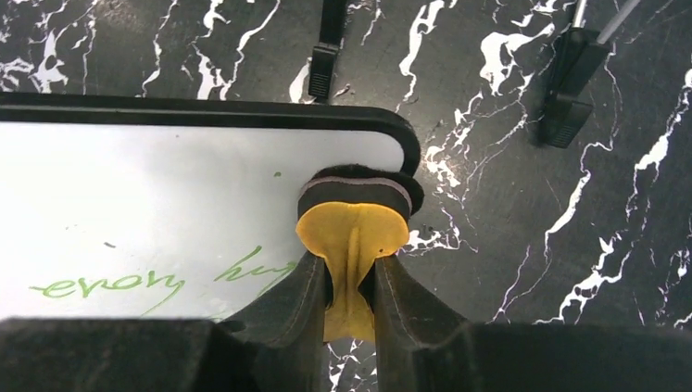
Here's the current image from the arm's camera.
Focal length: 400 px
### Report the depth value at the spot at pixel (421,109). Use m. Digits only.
0.262

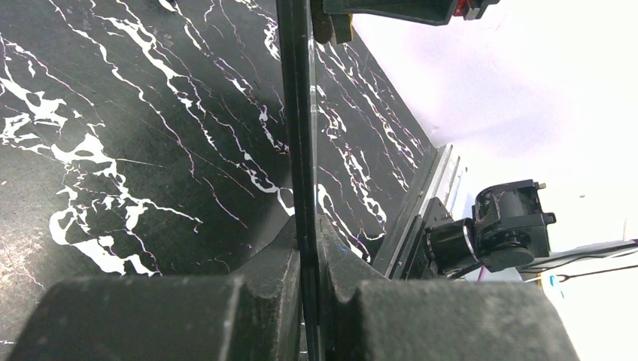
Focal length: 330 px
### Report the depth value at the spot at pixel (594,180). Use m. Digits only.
0.586

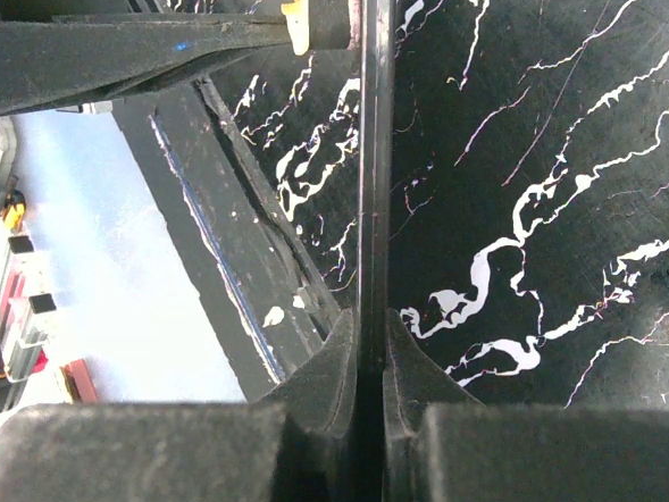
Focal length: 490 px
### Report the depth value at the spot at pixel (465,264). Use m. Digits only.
0.262

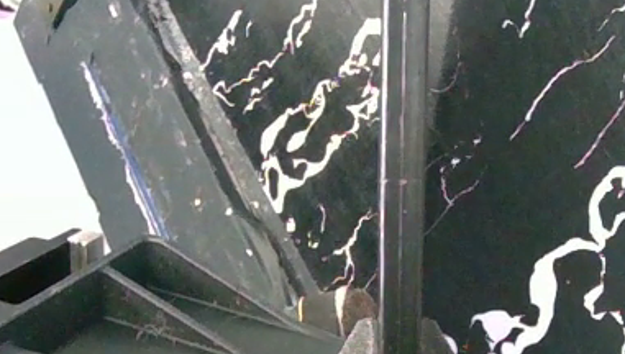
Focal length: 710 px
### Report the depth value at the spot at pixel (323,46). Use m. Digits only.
0.346

